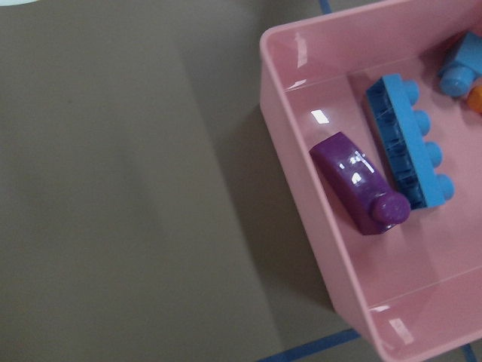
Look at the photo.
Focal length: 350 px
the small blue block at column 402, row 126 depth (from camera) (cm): 31.6
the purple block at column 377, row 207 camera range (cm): 28.2
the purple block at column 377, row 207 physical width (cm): 4.0
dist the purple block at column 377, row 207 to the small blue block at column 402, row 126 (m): 0.087
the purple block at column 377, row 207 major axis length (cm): 9.4
